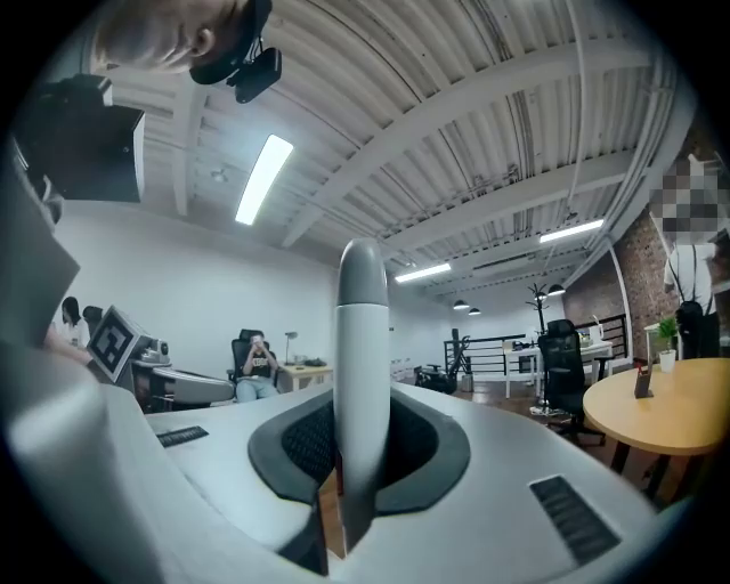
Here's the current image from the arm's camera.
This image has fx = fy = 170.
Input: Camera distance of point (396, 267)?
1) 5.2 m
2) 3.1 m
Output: 1
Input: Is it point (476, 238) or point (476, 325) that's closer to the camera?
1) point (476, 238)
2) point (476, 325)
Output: 1
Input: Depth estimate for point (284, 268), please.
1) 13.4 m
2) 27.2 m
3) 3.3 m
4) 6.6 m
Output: 3
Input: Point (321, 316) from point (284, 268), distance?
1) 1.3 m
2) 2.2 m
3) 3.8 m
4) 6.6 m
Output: 1
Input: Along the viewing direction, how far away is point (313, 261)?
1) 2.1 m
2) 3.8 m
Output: 2
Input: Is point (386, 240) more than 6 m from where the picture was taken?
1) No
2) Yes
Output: 1
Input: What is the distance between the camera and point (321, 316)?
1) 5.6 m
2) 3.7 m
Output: 2
